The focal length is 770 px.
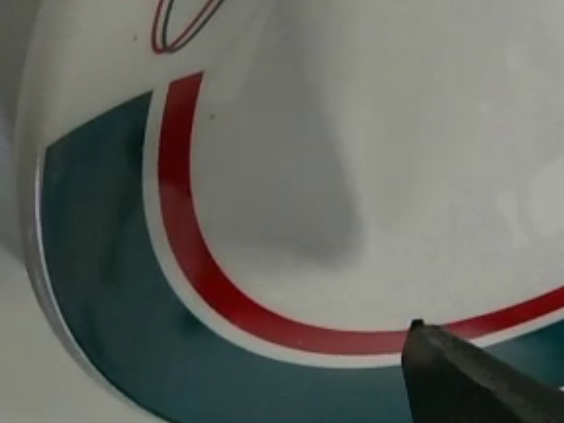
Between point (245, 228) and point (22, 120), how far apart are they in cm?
5.6

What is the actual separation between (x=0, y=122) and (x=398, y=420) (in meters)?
0.125

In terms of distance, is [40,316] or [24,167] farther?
[40,316]

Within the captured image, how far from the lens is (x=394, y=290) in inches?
6.94

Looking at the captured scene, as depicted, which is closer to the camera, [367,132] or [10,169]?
[10,169]

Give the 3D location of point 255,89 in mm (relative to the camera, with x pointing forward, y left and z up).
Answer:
(117, 4, 18)

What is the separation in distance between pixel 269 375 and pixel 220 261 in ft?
0.111

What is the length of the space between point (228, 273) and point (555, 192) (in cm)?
7.5

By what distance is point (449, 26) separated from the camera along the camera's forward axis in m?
0.124

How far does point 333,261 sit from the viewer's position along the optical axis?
159 mm

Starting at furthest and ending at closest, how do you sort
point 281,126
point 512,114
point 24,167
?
point 512,114, point 281,126, point 24,167

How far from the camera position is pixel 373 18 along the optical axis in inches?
4.58

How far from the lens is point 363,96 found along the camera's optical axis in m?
0.128

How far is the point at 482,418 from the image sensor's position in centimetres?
10.6

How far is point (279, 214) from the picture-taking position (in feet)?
0.463

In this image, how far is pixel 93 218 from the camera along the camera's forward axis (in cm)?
10.9

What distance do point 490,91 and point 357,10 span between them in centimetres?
3.6

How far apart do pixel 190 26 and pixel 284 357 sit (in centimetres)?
8.6

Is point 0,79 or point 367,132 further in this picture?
point 367,132

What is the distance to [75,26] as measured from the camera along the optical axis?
8.5cm

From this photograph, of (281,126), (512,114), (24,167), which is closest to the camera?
(24,167)

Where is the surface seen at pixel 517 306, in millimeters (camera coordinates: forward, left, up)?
(197, -59, -24)

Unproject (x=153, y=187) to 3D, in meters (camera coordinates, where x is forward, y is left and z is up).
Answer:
(0.117, 0.020, 0.004)
